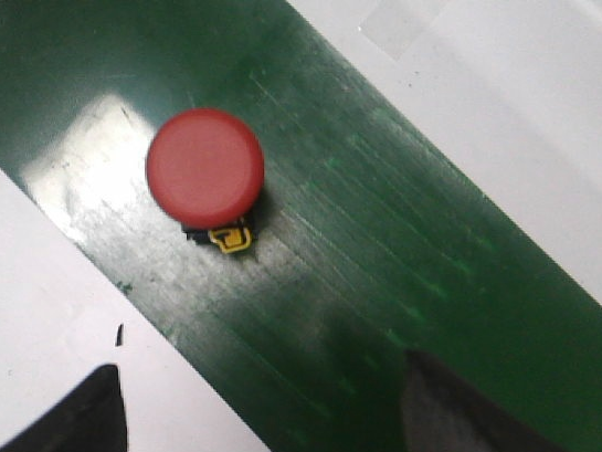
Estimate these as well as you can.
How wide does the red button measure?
3.5 cm
